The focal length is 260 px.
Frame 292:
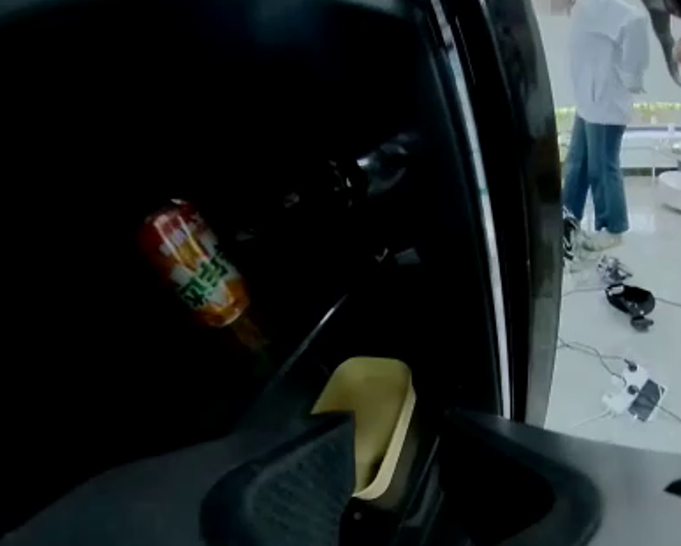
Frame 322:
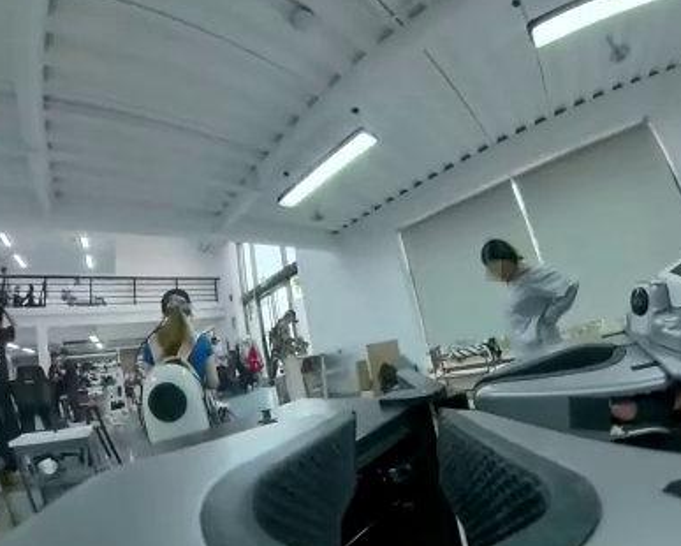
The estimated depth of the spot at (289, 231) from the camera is 4.42 metres.
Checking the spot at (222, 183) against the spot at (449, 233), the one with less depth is the spot at (222, 183).
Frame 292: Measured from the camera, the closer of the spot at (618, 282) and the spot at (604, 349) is the spot at (604, 349).
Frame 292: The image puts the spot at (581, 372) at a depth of 0.83 metres.
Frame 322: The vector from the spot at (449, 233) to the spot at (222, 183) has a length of 3.04 metres.
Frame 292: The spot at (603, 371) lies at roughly 0.77 metres from the camera.
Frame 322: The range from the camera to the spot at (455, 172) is 3.37 metres.
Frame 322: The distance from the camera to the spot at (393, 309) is 4.24 metres.
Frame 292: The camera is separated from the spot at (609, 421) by 0.60 metres.
